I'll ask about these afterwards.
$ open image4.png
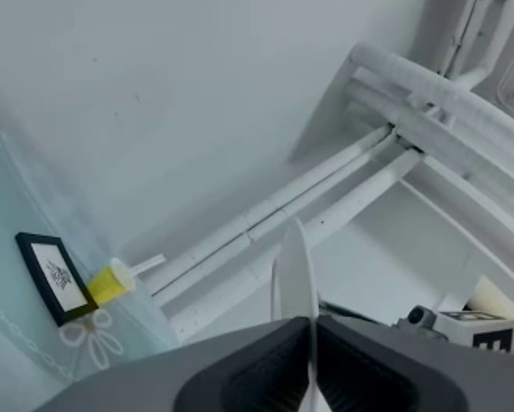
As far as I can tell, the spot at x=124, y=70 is 576 millimeters from the camera.
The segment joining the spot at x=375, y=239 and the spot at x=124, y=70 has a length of 1105 millimeters.
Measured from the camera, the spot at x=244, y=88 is 833 millimeters away.
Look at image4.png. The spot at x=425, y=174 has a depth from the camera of 1036 millimeters.
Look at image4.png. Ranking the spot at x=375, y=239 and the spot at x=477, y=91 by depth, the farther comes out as the spot at x=477, y=91.
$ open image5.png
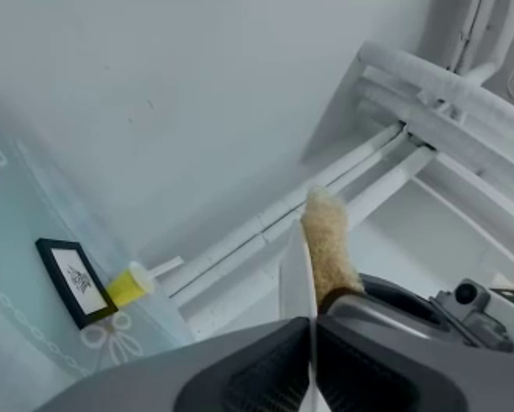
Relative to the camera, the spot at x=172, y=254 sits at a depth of 1137 millimeters.
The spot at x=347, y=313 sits 103 millimeters from the camera.
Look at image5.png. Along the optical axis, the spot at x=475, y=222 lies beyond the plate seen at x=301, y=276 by 736 millimeters.
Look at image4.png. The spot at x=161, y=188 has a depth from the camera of 914 millimeters.
